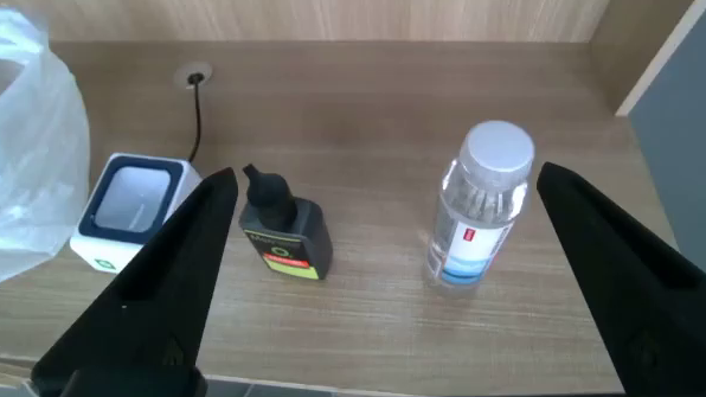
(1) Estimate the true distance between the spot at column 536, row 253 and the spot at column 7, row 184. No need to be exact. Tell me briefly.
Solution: ~54 centimeters
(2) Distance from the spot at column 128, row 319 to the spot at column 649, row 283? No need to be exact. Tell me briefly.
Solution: Around 10 centimeters.
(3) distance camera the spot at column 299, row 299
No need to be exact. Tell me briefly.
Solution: The depth is 38 centimeters.
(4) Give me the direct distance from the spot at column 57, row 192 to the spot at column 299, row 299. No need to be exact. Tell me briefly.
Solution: Approximately 30 centimeters.
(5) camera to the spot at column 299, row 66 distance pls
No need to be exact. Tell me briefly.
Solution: Maybe 54 centimeters.
